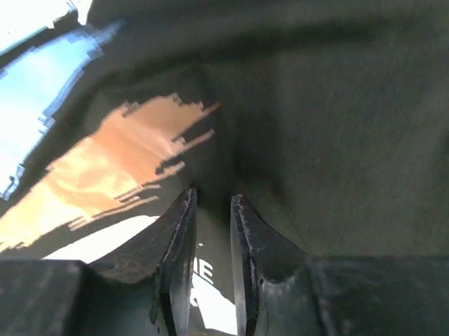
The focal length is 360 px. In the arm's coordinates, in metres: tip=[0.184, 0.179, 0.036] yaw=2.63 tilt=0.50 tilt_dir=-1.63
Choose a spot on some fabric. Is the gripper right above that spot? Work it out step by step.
Fabric: at (341, 89)
Where the gripper would land: (214, 198)
Gap right in the image ≈ 0.044 m
Gap up in the image ≈ 0.050 m
Image right, in the arm's axes = (cos(yaw), sin(yaw)) = (cos(2.63), sin(2.63)) = (-0.872, 0.490)
Image up, in the arm's axes = (-sin(yaw), cos(yaw)) = (-0.490, -0.872)
Move = gap right × image right + gap up × image up = 0.044 × (-0.872, 0.490) + 0.050 × (-0.490, -0.872) = (-0.063, -0.022) m
Goal = tip + move = (0.184, 0.179) + (-0.063, -0.022) = (0.121, 0.157) m
Distance to move = √((-0.063)² + (-0.022)²) = 0.067 m
Lined up (within 0.02 m)? 0.067 ≥ 0.02, so no
